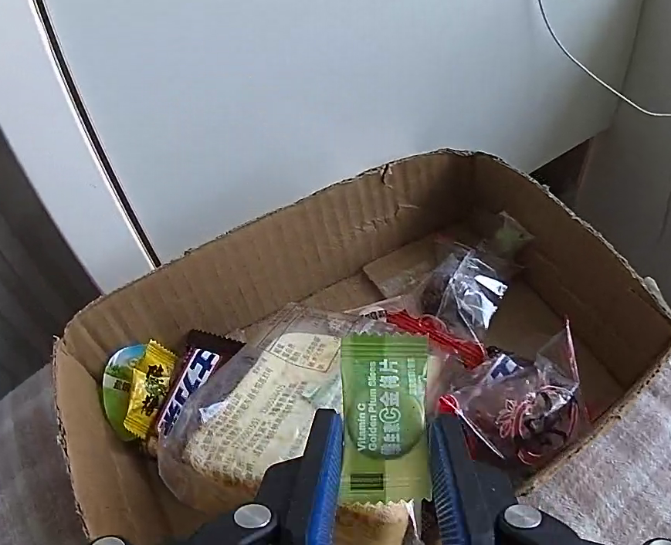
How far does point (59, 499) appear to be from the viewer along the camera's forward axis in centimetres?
21.1

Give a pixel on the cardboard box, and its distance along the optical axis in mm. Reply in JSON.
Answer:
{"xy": [253, 289], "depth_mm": 258}

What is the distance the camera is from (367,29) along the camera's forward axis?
28.6 cm

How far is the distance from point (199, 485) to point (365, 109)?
0.891 ft

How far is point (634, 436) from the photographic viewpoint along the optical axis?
0.20 metres

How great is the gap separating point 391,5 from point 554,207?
0.17 m

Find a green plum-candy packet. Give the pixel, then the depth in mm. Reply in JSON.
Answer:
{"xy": [384, 411], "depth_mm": 121}

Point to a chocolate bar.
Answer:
(184, 389)

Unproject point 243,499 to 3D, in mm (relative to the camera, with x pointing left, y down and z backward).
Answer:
(31, 72, -138)

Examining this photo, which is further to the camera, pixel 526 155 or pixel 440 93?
pixel 526 155

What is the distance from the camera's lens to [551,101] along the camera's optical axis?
0.46 m

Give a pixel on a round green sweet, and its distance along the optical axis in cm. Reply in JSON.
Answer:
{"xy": [122, 378], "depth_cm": 22.4}

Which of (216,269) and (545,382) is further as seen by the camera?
(216,269)

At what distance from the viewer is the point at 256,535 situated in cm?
7.1

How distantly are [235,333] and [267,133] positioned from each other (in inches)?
4.99

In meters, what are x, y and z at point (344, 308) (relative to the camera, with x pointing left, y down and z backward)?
(-0.005, 0.020, -0.270)

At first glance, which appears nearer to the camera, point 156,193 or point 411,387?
point 411,387

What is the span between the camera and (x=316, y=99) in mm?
301

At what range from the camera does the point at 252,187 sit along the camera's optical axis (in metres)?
0.32

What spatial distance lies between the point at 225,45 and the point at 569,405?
0.25 meters

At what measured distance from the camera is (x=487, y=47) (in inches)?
13.98
